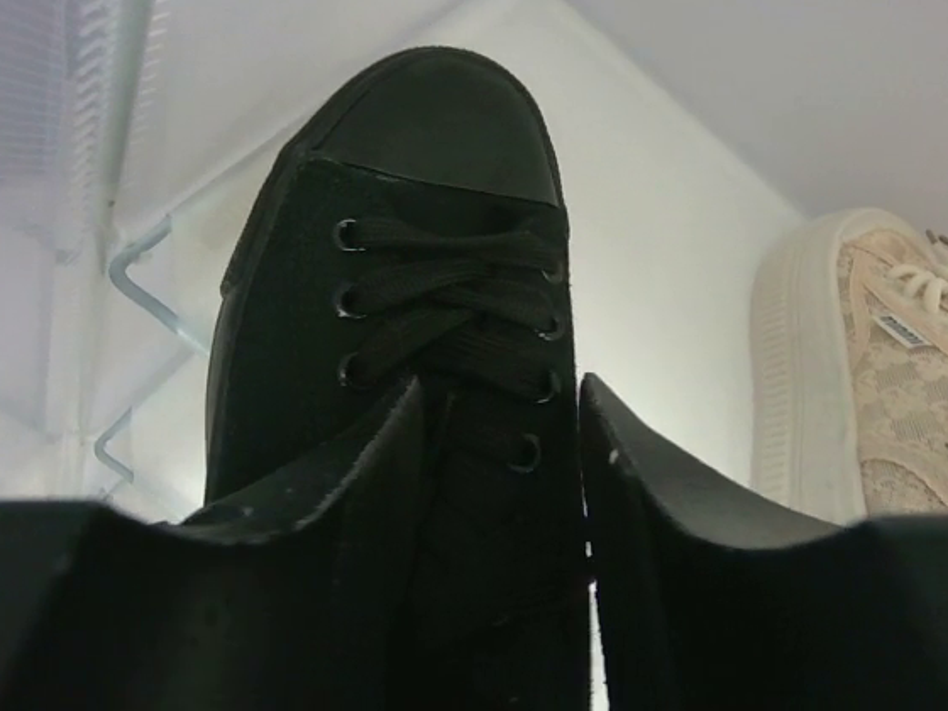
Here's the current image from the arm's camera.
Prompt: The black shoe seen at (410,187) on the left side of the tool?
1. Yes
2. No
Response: 1

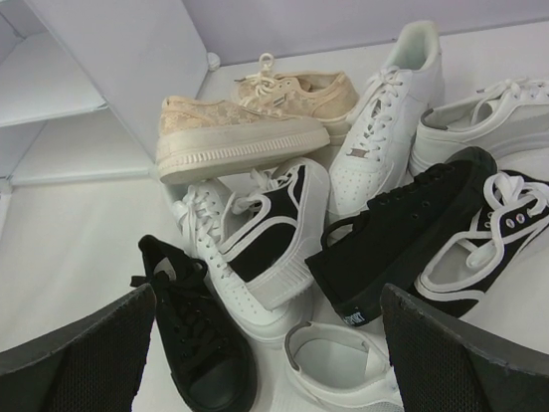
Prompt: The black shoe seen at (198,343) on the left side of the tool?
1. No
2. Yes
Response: 2

